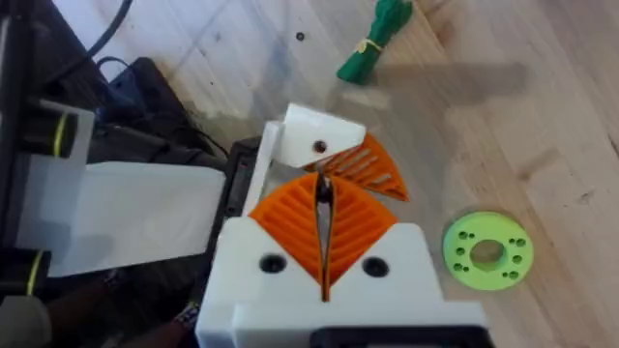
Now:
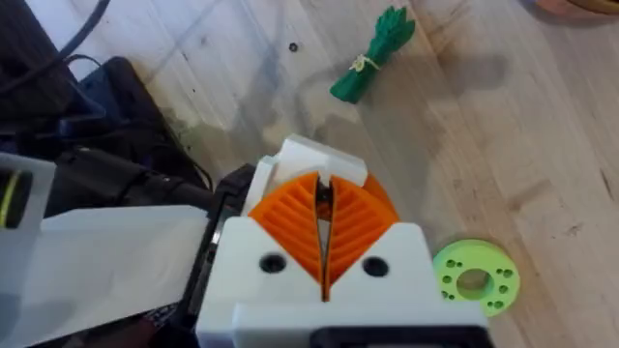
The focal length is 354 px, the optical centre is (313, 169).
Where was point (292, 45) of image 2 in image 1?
[299, 35]
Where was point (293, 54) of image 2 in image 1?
[300, 43]
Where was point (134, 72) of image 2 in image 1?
[158, 71]
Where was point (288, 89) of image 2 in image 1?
[298, 76]
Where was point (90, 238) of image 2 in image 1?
[121, 182]
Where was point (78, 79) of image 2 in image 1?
[109, 80]
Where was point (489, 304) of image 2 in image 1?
[504, 274]
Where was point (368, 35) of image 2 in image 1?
[368, 19]
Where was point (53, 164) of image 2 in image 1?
[93, 114]
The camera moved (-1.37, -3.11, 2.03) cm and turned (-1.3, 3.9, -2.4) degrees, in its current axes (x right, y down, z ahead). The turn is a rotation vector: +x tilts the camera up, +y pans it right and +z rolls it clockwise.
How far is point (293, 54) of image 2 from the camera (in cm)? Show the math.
In image 1: (300, 43)
Lens distortion: small
Without the rotation = (300, 43) rotated by (1.3, -3.9, 2.4) degrees = (281, 32)
Disparity in y = 32 − 54 = -22 px
Pixels from centre = 32 − 169 = -137 px
Depth = (focal length × move down − pixels from centre × move ahead) ÷ disparity = (354 × (-3.11) − (-137) × 2.03) ÷ (-22) = (-1100.94 − (-278.11)) ÷ (-22) = -822.83 ÷ (-22) = 37.4 cm
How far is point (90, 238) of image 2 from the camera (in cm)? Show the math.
In image 1: (121, 182)
Lens distortion: small
Without the rotation = (121, 182) rotated by (1.3, -3.9, 2.4) degrees = (88, 165)
Disparity in y = 165 − 238 = -73 px
Pixels from centre = 165 − 169 = -4 px
Depth = (focal length × move down − pixels from centre × move ahead) ÷ disparity = (354 × (-3.11) − (-4) × 2.03) ÷ (-73) = (-1100.94 − (-8.12)) ÷ (-73) = -1092.82 ÷ (-73) = 15.0 cm
